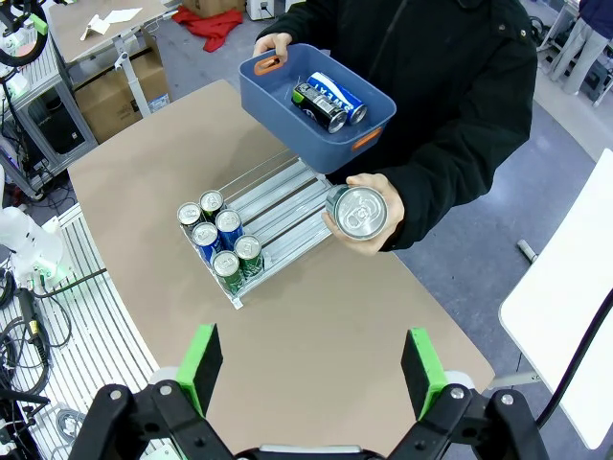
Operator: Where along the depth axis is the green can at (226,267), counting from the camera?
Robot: I'd say 63.4 centimeters.
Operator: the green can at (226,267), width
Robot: Around 4.6 centimeters, I'd say.
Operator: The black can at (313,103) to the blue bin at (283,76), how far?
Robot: About 13.2 centimeters.
